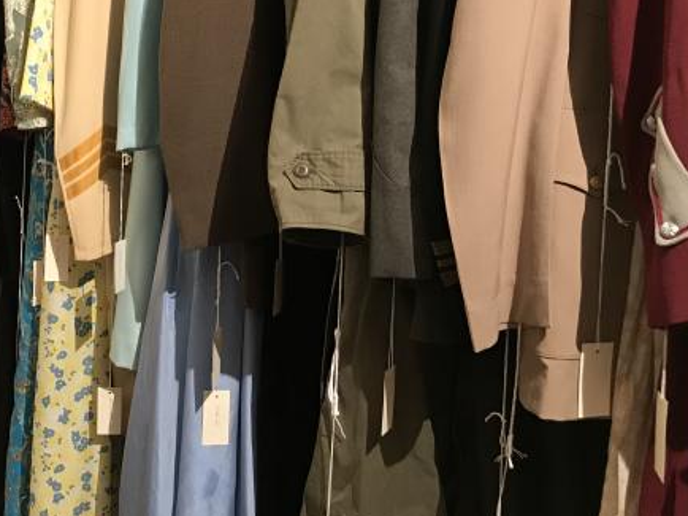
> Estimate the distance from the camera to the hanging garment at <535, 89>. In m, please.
1.70 metres
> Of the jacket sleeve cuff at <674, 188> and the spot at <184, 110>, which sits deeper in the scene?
the spot at <184, 110>
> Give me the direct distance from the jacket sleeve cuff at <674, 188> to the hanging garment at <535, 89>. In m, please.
0.20 metres
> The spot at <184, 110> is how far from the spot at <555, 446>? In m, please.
0.56 metres
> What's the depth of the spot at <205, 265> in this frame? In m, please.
2.10 metres
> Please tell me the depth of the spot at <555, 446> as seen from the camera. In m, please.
1.78 metres
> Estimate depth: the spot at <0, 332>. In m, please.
2.66 metres
